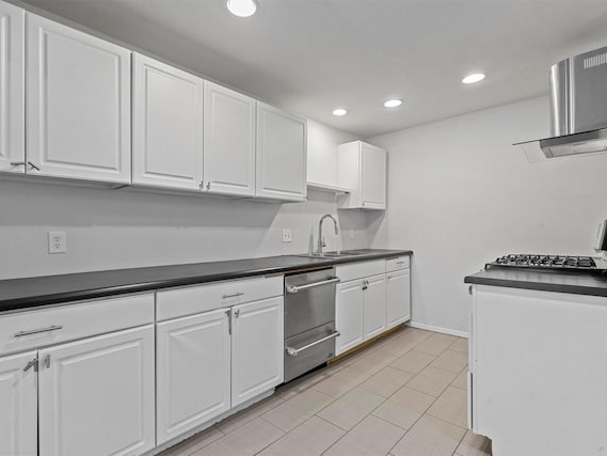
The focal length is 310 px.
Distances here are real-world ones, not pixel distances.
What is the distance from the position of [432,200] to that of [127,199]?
307 cm

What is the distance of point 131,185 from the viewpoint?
1692mm

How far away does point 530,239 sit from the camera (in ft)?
9.70

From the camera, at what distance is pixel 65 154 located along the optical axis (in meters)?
1.43

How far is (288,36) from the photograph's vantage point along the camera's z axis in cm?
193

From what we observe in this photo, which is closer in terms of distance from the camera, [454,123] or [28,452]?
[28,452]

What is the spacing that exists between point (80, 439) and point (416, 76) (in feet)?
10.0

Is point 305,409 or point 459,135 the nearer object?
point 305,409

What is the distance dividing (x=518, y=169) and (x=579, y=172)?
0.43 m

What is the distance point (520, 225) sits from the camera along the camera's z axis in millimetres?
3013

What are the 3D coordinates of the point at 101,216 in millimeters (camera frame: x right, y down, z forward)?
(-1222, -70, 1794)

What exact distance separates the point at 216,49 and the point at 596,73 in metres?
2.32

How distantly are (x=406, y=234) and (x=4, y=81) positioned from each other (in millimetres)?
3621

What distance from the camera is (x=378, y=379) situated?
244cm

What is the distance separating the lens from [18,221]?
151cm

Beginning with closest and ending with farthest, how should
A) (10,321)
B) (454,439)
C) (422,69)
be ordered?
1. (10,321)
2. (454,439)
3. (422,69)

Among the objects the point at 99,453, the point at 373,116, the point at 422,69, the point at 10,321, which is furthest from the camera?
the point at 373,116

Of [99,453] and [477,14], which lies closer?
[99,453]

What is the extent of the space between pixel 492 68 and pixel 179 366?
295cm

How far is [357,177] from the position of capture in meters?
3.49

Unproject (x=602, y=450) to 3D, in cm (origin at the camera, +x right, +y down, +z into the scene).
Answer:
(124, 92, 134)

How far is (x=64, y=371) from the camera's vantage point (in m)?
1.20

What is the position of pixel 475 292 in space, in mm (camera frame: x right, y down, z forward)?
(896, 336, 1653)
